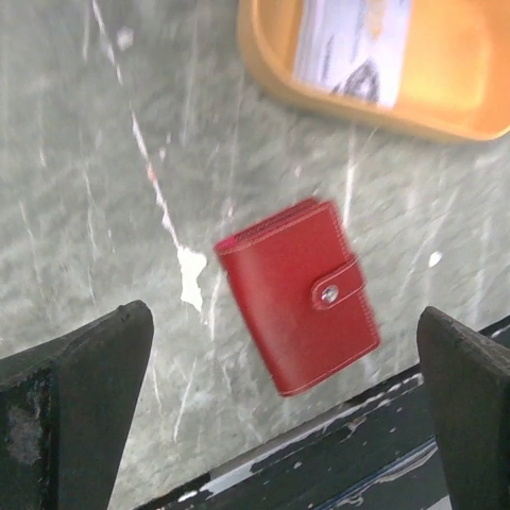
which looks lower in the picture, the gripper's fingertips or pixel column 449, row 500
pixel column 449, row 500

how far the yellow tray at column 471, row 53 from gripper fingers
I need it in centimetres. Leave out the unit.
26.6

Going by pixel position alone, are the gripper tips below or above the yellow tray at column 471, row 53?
below

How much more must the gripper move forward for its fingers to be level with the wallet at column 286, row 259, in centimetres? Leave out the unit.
8.7

